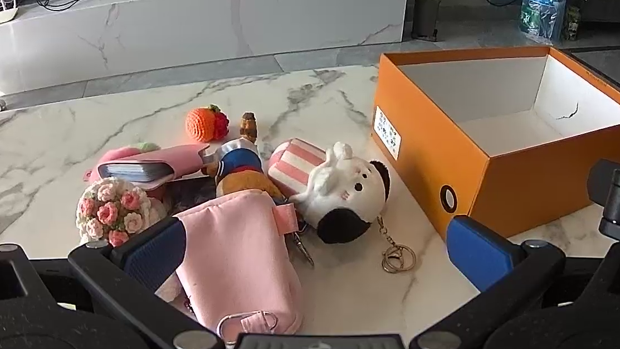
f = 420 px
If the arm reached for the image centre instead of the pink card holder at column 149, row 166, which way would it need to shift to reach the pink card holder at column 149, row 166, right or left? left
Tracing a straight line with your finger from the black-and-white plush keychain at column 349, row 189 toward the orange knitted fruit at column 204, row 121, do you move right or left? left
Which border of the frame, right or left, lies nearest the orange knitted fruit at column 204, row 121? left
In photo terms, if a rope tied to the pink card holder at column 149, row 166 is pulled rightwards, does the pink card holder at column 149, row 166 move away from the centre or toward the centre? toward the centre
